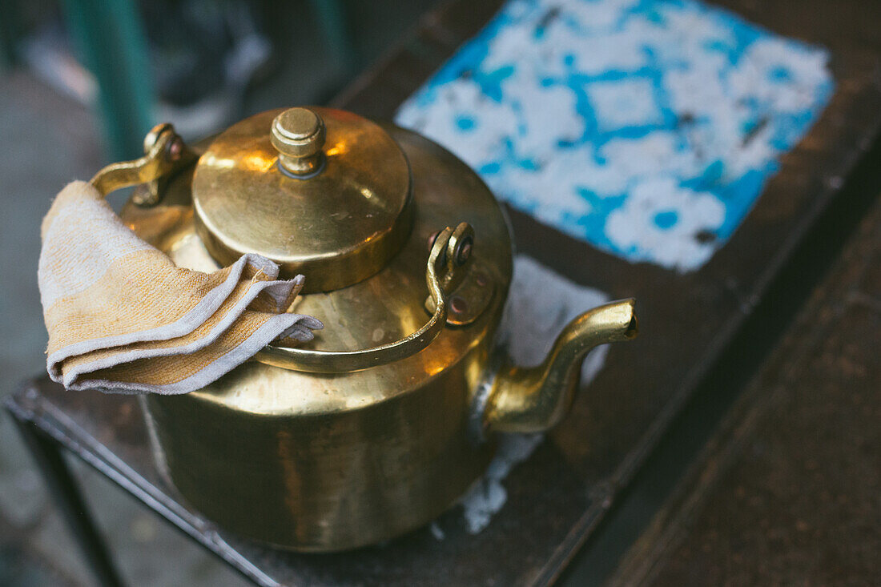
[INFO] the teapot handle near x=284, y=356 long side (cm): 20.5
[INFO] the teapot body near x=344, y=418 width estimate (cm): 24.7
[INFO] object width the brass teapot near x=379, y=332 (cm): 28.6
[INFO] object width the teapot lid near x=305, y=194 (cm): 12.3
